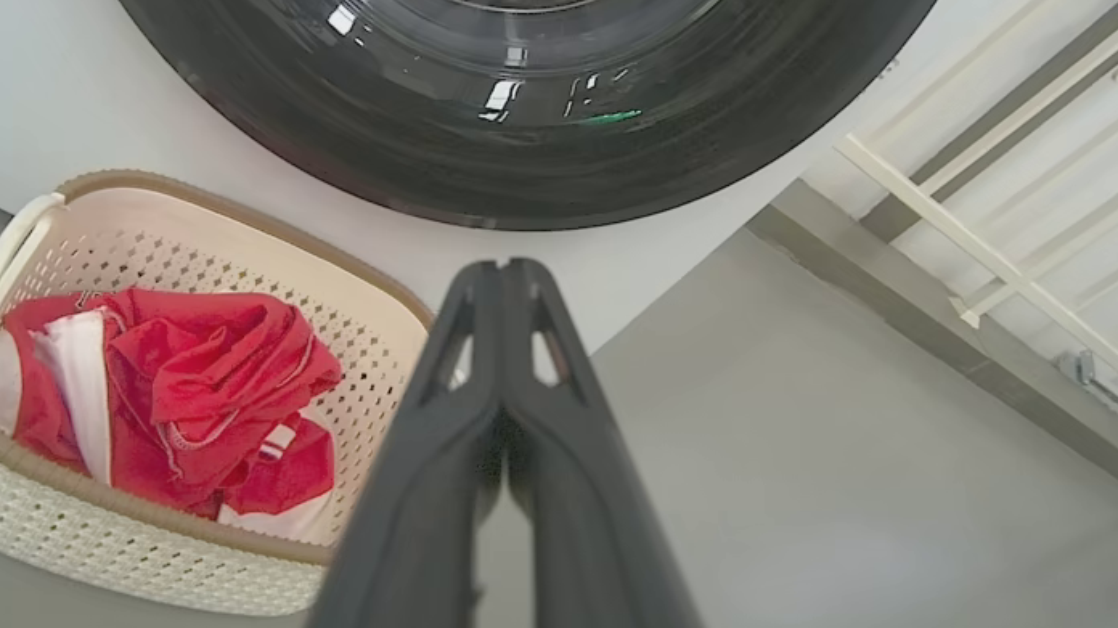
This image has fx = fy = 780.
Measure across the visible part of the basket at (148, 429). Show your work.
Physical size ≈ 25.8 cm
Opposite edges: (84, 581), (244, 207)
Size in pixels = √((244 − 84)² + (581 − 207)²) = 407 px
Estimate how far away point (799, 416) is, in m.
1.237
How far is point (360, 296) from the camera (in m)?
0.622
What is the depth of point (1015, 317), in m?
2.063
